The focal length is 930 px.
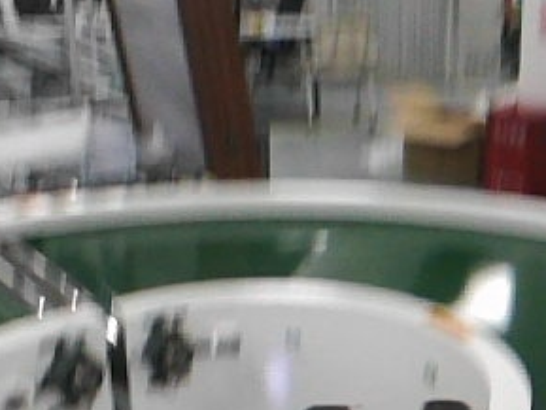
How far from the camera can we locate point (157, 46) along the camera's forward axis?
7.249 ft

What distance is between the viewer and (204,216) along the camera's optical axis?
171.9 cm

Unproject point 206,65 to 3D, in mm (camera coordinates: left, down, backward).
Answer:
(145, -311, -2124)

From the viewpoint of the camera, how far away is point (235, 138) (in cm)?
218.6

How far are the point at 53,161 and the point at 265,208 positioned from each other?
21.21 inches

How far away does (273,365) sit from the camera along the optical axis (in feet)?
3.903

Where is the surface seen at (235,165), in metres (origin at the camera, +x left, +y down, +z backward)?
(0.087, -0.092, -2.200)

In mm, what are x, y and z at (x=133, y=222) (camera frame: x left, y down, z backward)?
(245, 31, -1694)

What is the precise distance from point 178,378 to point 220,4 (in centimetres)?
115.5

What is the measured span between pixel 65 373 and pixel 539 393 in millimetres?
534

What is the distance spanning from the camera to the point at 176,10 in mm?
2081

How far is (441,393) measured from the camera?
3.375 ft

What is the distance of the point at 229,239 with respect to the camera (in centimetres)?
162.2

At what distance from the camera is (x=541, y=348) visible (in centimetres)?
110.8

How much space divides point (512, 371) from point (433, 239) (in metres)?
0.636

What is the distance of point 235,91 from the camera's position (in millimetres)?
2166

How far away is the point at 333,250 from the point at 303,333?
14.67 inches
